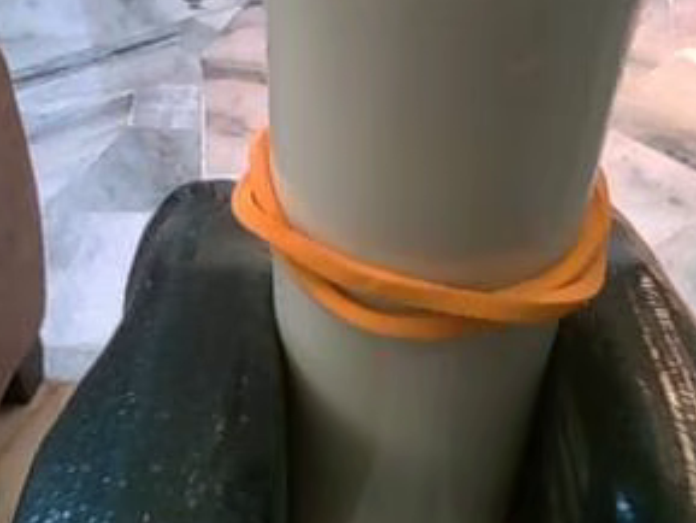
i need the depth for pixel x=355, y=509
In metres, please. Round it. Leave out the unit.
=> 0.08
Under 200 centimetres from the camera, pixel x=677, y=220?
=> yes
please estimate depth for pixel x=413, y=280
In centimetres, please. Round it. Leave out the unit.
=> 6
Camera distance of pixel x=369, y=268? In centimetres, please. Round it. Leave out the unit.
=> 6
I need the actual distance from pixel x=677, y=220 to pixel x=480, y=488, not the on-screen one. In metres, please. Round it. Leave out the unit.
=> 1.37
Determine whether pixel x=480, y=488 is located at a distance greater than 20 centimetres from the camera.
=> no
